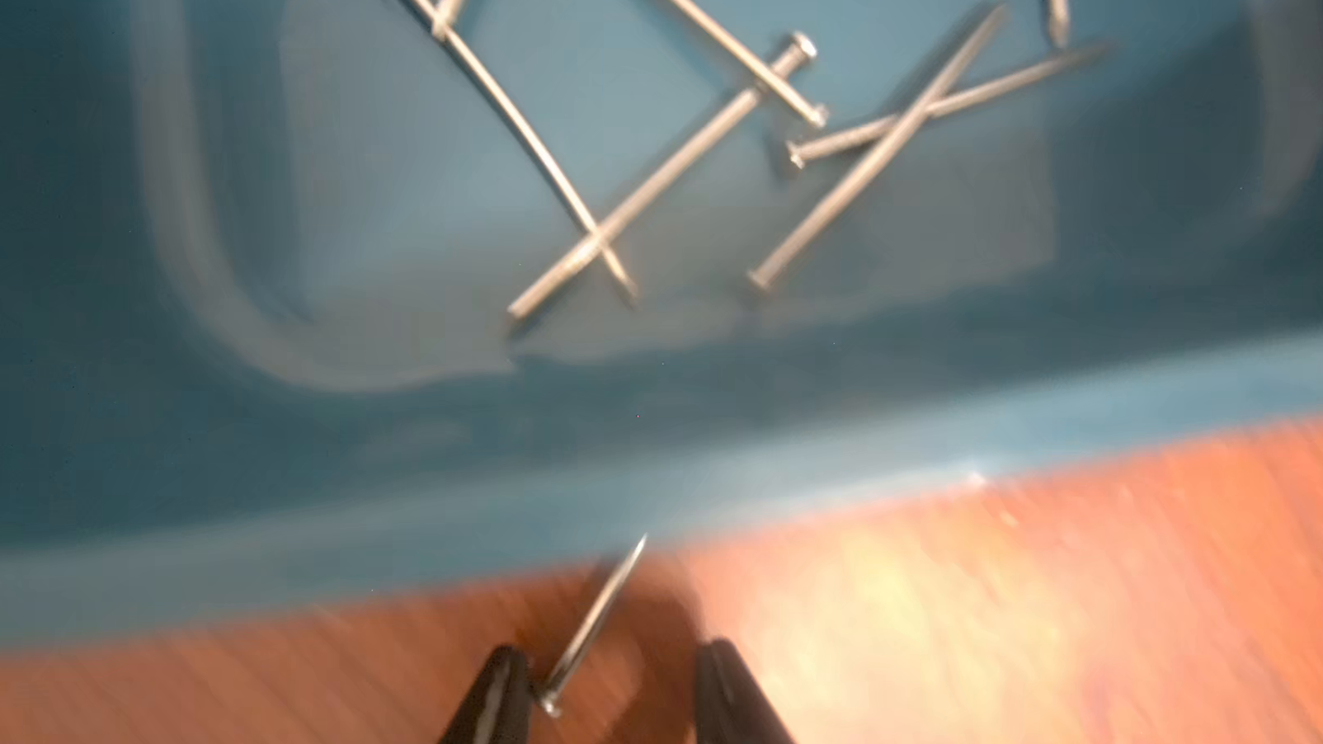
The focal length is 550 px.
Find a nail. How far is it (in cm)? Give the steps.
Location: (896, 137)
Edge pixels: (755, 287), (1006, 13)
Apparent size = √((1006 - 755)² + (287 - 13)²) = 372 px
Physical size ≈ 7.2 cm
Distance = focal length × physical size / apparent size = 550 × 7.2 / 372 = 10.6 cm
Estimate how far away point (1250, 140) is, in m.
0.108
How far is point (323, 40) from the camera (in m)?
0.102
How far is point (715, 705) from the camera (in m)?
0.080
